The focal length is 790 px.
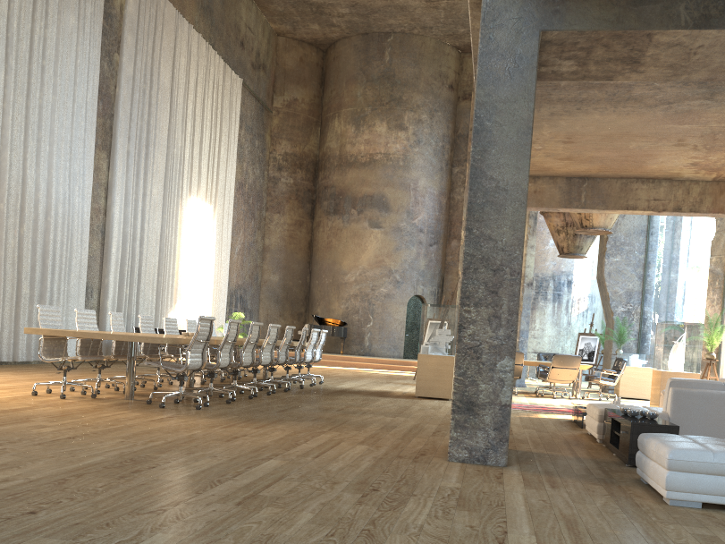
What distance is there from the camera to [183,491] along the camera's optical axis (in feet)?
13.4

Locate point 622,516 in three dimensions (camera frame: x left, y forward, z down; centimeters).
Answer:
(-145, 431, 136)

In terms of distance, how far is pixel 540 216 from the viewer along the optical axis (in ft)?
88.2

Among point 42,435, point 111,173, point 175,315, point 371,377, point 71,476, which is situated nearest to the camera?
point 71,476

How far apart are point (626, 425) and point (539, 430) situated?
228 centimetres

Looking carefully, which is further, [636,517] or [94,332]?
[94,332]

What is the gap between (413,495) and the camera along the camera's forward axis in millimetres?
4463

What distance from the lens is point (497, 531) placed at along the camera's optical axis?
3.71 meters

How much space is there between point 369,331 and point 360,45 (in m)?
10.0

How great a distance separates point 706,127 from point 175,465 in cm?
834

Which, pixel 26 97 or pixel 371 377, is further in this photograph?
pixel 371 377

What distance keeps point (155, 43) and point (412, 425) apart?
44.9 feet

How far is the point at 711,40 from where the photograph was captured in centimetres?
613

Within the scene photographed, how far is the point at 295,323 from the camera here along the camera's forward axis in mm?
29174

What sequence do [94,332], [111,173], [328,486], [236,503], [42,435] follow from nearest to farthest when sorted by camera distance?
[236,503], [328,486], [42,435], [94,332], [111,173]

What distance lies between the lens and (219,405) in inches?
354

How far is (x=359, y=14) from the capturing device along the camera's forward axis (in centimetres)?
2704

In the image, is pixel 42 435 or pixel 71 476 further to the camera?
pixel 42 435

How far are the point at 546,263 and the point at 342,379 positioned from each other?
12156mm

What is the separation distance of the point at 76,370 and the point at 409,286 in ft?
52.3

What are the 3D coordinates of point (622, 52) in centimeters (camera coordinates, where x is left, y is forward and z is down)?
(-202, 645, -169)

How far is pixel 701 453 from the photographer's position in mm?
4749

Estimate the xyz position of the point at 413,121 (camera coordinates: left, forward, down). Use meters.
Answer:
(-1.75, 28.18, -5.18)
